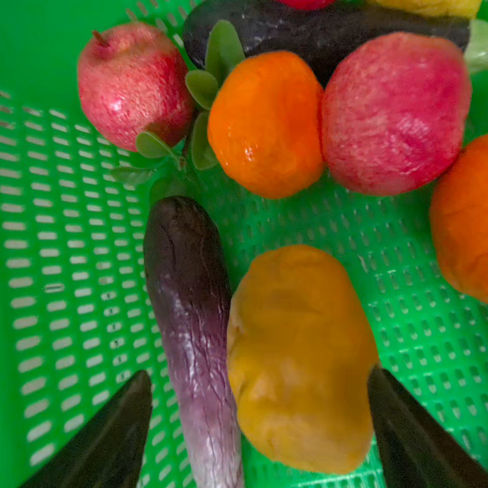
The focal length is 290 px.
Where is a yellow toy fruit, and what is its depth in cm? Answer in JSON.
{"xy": [303, 359], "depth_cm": 9.8}
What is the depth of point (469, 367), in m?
0.136
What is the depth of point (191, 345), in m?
0.137
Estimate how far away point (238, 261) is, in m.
0.168
